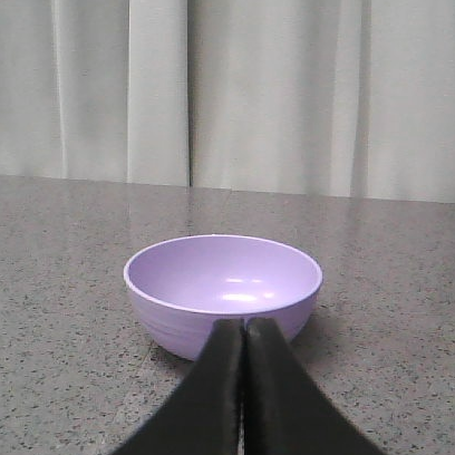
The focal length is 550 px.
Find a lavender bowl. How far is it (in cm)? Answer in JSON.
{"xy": [189, 282], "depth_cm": 42.0}
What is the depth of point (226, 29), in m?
0.77
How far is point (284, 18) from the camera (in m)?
0.74
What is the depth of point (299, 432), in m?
0.07
